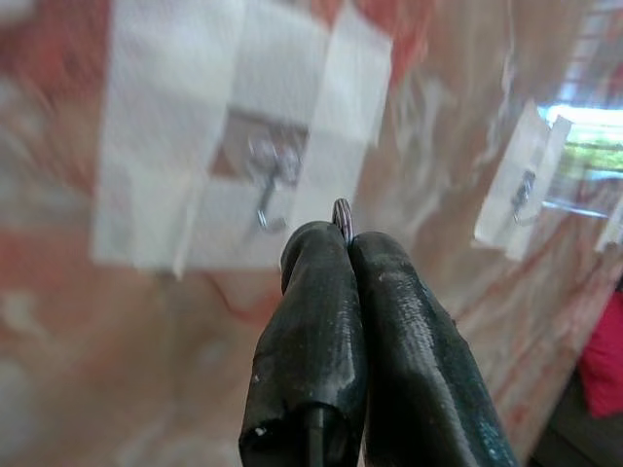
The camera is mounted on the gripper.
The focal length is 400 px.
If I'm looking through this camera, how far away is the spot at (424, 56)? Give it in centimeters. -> Roughly 16.5 centimeters.
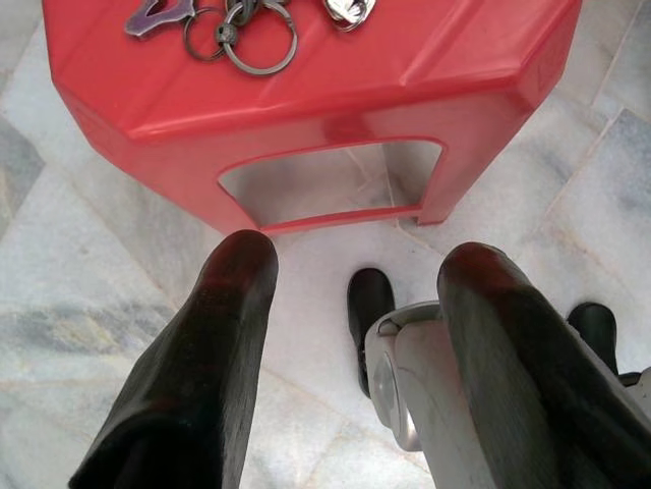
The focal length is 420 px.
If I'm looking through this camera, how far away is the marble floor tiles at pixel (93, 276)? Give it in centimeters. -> Roughly 65.9 centimeters.
